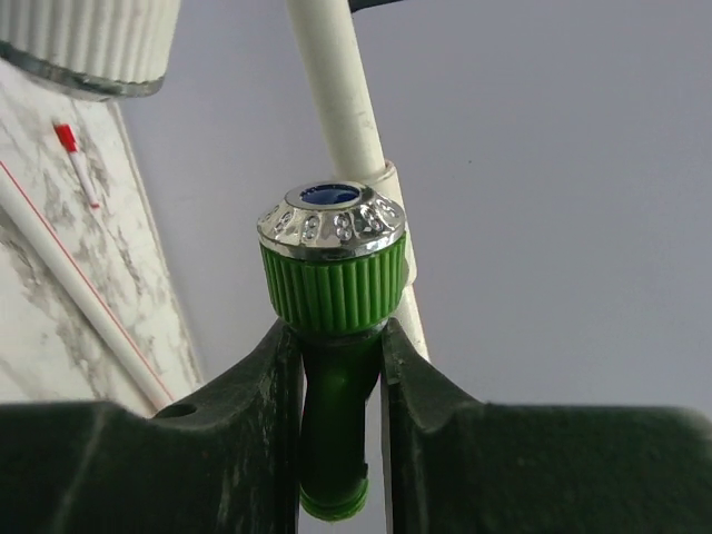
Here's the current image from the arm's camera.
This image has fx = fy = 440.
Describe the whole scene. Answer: Two dark gripper fingers hold a green object with a ribbed collar and a silver top in front of a plain grey background. A white pole runs behind it, and part of a ribbed white object shows at the top left. On the left, a red and white marker lies on a marbled surface beside a long white strip with a red line.
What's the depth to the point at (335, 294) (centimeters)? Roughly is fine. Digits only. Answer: 10
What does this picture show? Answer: A dark gripper holds a green object with a ribbed collar and a shiny silver top, with white poles and a marbled surface behind it.
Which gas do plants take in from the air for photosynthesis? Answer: Plants take in carbon dioxide for photosynthesis.
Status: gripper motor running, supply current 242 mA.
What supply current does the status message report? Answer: The reported supply current is 242 mA.
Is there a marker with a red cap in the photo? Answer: Yes, there is a marker with a red cap.
